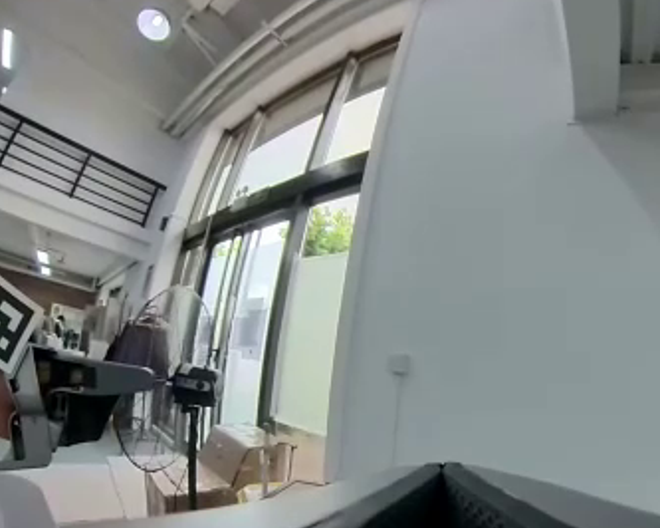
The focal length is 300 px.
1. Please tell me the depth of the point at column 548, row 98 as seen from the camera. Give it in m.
1.21 m.
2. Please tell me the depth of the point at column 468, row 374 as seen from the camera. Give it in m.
1.02 m.
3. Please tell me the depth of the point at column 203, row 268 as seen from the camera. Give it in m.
3.83 m.
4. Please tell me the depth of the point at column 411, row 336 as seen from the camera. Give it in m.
1.26 m.
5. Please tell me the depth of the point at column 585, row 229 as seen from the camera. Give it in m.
0.89 m.
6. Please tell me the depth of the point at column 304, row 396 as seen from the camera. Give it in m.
2.06 m.
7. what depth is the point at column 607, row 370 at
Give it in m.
0.67 m.
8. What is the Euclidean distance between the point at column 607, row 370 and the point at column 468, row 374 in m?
0.53 m.
